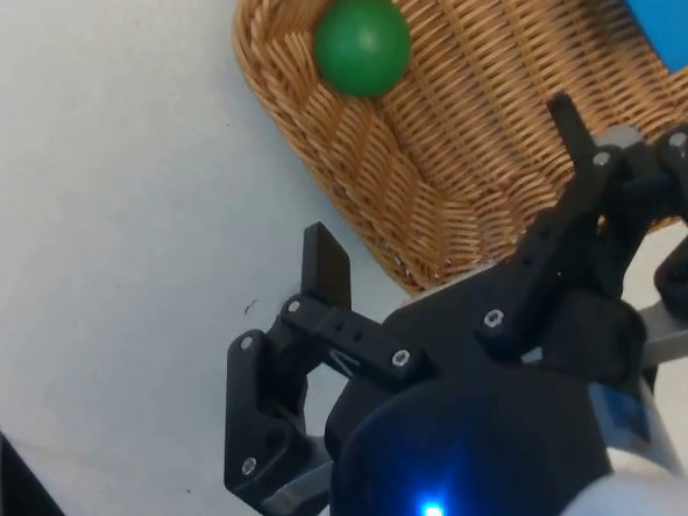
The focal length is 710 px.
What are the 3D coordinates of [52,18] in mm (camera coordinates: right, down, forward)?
(-145, -119, 361)

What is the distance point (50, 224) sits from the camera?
17.16 inches

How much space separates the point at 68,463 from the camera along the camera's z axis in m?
0.58

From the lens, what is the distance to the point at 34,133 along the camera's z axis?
400 mm

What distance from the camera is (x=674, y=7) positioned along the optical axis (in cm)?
26.5

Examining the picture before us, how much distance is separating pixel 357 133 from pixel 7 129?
20.0cm

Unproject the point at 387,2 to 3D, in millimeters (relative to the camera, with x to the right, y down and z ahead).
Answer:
(19, -114, 323)

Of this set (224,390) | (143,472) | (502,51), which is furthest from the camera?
(143,472)

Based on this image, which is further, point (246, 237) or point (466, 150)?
point (246, 237)

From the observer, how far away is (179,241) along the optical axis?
438 millimetres

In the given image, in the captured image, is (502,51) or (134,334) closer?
(502,51)

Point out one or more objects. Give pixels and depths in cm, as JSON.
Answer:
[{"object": "wicker basket", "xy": [470, 191], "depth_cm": 38.7}, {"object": "green ball", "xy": [361, 44], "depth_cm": 31.6}]

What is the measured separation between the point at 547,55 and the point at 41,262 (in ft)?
1.07

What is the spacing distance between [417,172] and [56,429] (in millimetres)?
360

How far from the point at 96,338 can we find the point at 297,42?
275mm

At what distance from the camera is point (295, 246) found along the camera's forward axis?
43.5cm

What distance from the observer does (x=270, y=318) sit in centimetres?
47.0

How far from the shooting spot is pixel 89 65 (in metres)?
0.38
